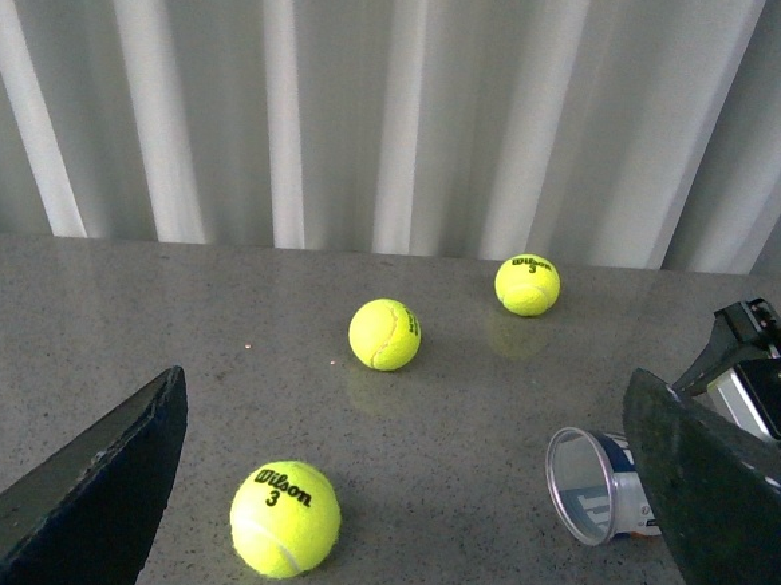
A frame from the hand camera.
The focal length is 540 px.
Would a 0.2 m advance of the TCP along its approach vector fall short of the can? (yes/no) No
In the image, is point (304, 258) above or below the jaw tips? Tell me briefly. Point (304, 258) appears above the jaw tips in the image.
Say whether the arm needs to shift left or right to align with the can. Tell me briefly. Easy: right.
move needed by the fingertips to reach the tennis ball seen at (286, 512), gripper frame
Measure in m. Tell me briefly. Estimate: 0.047 m left, 0.204 m down and 0.124 m forward.
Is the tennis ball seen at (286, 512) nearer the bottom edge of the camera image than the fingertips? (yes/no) Yes.
